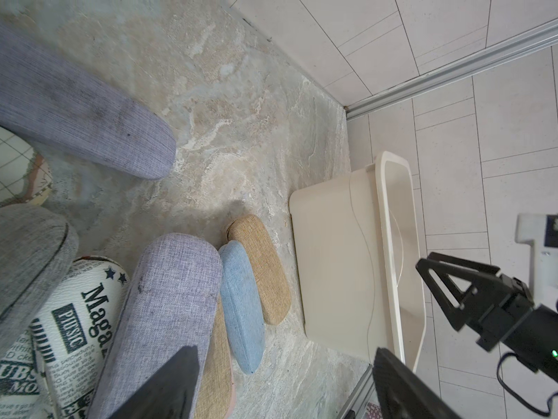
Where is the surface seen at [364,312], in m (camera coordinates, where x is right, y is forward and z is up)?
(0.118, 0.310, -0.133)

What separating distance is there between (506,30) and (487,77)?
8.8 cm

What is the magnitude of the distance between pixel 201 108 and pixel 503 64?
67.1 centimetres

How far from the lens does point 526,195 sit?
1.614 feet

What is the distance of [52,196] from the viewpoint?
190 millimetres

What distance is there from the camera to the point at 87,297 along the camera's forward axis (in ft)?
0.48

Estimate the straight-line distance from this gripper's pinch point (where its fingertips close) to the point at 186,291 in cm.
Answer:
10.1

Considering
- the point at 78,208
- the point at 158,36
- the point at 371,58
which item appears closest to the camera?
the point at 78,208

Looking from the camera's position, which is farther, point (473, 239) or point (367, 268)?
point (473, 239)

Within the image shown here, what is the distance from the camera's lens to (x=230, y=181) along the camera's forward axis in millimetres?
325

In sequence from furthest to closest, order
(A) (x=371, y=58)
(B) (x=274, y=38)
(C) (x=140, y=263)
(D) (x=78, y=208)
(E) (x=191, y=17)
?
(A) (x=371, y=58), (B) (x=274, y=38), (E) (x=191, y=17), (D) (x=78, y=208), (C) (x=140, y=263)

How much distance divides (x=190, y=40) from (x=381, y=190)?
11.80 inches

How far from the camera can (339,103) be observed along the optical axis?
695 mm

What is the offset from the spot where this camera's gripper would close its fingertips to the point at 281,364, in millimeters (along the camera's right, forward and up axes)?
(1, 270, -176)

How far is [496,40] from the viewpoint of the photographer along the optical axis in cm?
49.6

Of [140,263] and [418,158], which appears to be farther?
[418,158]

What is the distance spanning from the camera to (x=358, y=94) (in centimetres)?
65.9

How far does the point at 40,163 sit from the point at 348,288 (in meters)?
0.34

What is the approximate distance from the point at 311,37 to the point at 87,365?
0.54 meters

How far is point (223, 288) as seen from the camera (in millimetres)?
240

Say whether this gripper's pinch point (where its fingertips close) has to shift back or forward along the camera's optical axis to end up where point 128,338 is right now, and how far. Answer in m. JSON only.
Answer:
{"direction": "forward", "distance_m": 0.049}

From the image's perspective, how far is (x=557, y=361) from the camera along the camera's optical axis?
219 mm

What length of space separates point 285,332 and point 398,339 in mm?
176

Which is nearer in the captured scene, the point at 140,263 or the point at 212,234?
the point at 140,263

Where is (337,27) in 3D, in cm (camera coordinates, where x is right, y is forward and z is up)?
(10.9, 44.3, 31.5)

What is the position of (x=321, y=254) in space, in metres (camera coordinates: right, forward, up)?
(0.068, 0.369, -0.069)

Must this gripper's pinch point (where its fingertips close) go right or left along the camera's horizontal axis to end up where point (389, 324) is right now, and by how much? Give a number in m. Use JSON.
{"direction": "right", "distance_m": 0.135}
